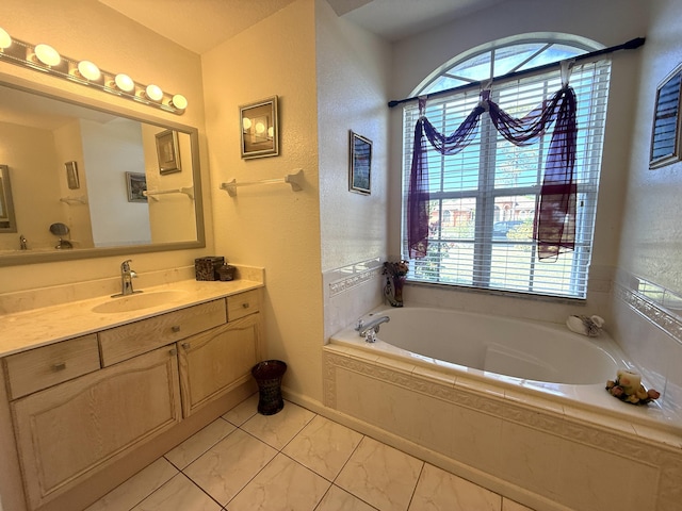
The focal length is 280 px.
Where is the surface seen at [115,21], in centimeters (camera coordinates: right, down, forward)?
(-129, -133, 158)

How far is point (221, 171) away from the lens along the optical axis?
2.00 meters

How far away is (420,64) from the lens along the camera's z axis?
86.0 inches

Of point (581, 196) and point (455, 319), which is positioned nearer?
point (581, 196)

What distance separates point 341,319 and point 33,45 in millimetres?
2131

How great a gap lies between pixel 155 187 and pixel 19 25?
0.86 m

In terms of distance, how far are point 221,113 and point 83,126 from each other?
0.77 meters

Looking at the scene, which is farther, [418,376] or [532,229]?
[532,229]

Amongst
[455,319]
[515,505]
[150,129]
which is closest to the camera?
[515,505]

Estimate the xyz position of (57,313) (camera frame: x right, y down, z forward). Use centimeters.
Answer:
(-134, 27, 131)

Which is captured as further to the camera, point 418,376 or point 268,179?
point 268,179

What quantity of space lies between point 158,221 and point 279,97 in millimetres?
1125

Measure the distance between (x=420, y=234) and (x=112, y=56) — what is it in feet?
7.51

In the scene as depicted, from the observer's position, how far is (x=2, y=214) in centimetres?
126

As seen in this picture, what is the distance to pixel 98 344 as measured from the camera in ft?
3.78

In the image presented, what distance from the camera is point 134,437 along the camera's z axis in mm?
1284

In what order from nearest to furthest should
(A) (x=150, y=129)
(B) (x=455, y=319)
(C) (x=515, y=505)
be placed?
(C) (x=515, y=505) < (A) (x=150, y=129) < (B) (x=455, y=319)

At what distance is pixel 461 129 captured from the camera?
2.01m

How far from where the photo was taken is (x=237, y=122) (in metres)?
1.87

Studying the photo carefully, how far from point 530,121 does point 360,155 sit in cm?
111

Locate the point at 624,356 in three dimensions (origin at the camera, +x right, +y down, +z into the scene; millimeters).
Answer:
(1527, 541, 1487)

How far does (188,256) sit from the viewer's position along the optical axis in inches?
78.7

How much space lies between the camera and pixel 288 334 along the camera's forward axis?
73.3 inches
